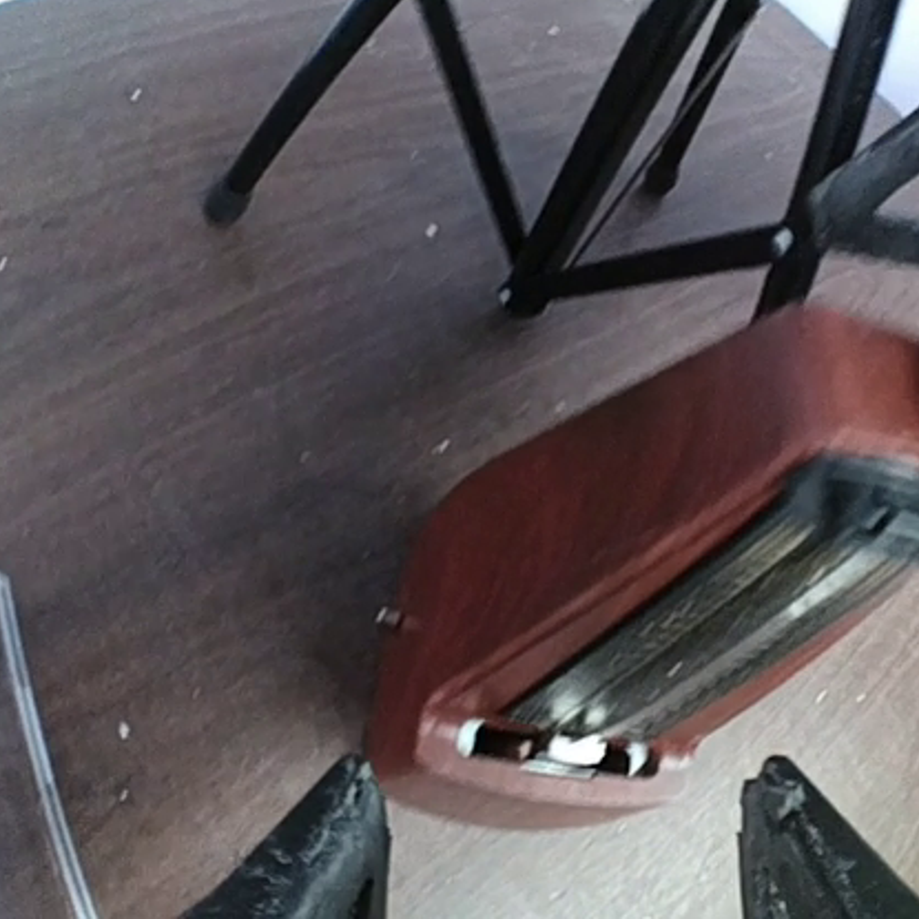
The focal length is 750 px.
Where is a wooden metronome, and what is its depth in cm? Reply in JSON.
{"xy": [638, 570], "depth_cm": 11.8}
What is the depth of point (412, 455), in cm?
28.6
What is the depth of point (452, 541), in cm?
20.4
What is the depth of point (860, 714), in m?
0.298
